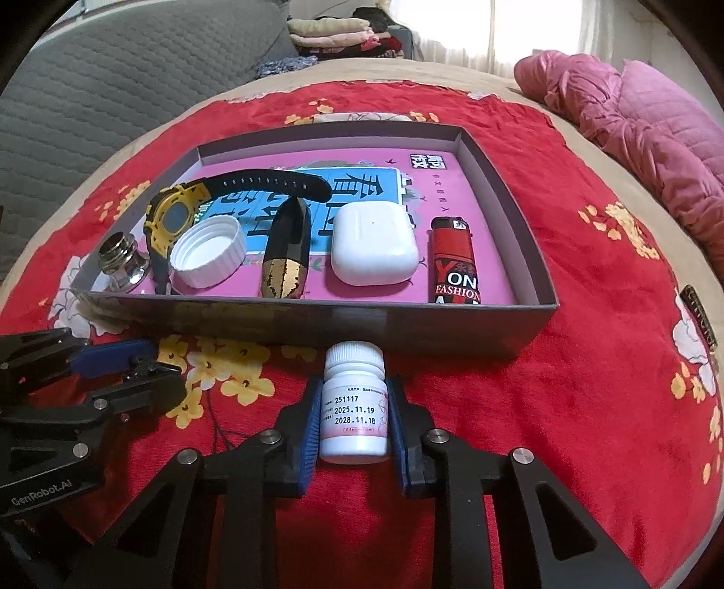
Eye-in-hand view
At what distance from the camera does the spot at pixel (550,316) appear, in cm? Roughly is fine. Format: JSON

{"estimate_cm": 9}

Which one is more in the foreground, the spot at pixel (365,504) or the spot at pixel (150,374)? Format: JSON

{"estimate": "spot at pixel (365,504)"}

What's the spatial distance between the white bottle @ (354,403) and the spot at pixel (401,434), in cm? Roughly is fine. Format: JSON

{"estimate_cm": 2}

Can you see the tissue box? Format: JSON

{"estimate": false}

